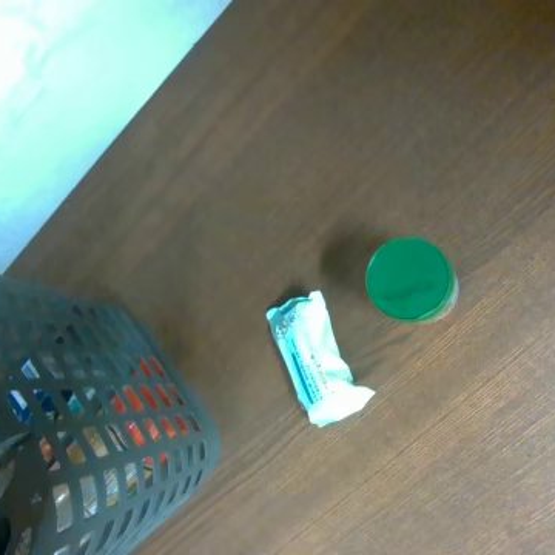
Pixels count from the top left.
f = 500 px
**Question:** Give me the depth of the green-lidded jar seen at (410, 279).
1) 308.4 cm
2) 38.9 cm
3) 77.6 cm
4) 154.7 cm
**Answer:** 2)

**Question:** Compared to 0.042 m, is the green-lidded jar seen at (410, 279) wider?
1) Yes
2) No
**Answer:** 1)

